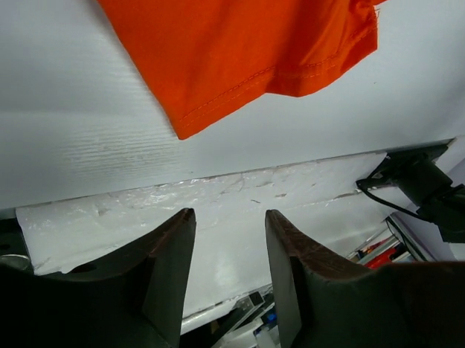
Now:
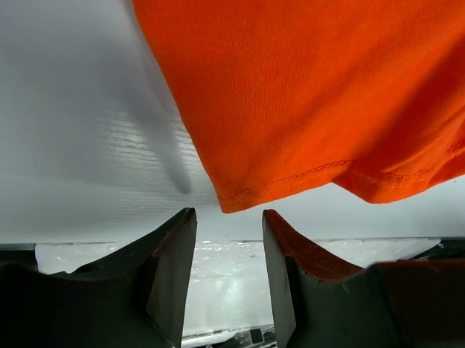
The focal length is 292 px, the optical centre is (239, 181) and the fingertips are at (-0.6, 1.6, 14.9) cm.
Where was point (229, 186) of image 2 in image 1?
[177, 106]
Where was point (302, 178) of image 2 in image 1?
[238, 90]
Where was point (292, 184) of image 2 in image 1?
[231, 97]
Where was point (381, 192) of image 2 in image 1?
[304, 84]
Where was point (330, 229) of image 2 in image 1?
[285, 152]
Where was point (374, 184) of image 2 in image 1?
[297, 79]
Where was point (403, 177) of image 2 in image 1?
[317, 64]
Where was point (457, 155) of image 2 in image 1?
[357, 42]
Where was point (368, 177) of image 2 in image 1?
[291, 74]
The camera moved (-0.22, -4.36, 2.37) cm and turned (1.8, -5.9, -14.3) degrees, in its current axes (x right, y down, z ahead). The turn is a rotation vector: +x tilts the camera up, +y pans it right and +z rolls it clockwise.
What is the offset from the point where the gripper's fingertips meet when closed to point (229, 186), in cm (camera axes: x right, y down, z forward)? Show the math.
Match in image 1: (177, 106)
Lens distortion: small
Corrected for the turn = (177, 106) rotated by (-1.8, 5.9, 14.3) degrees = (227, 108)
Disparity in y = 108 − 186 = -78 px
Pixels from centre = 108 − 181 = -73 px
Depth = (focal length × move down − pixels from centre × move ahead) / disparity = (292 × (-4.36) − (-73) × 2.37) / (-78) = (-1273.12 − (-173.01)) / (-78) = -1100.11 / (-78) = 14.1 cm
Right of the camera = (x − centre x) × depth / focal length = (229 − 239) × 14.1 / 292 = -0.5 cm
Down from the camera = (y − centre y) × depth / focal length = (186 − 181) × 14.1 / 292 = 0.2 cm
Offset = (right, down, depth) − fingertips = (-0.5, 0.2, 14.1) − (-0.6, 1.6, 14.9) = (0.1, -1.4, -0.8) cm
Would the fingertips close on that exact spot? maybe
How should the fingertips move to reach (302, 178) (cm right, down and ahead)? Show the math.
Match in image 1: (238, 90)
Lens distortion: small
Corrected for the turn = (238, 90) rotated by (-1.8, 5.9, 14.3) degrees = (289, 105)
Disparity in y = 105 − 178 = -73 px
Pixels from centre = 105 − 181 = -76 px
Depth = (focal length × move down − pixels from centre × move ahead) / disparity = (292 × (-4.36) − (-76) × 2.37) / (-73) = (-1273.12 − (-180.12)) / (-73) = -1093 / (-73) = 15.0 cm
Right of the camera = (x − centre x) × depth / focal length = (302 − 239) × 15.0 / 292 = 3.2 cm
Down from the camera = (y − centre y) × depth / focal length = (178 − 181) × 15.0 / 292 = -0.2 cm
Offset = (right, down, depth) − fingertips = (3.2, -0.2, 15.0) − (-0.6, 1.6, 14.9) = (3.8, -1.8, 0.1) cm
Would the fingertips close on that exact spot? maybe
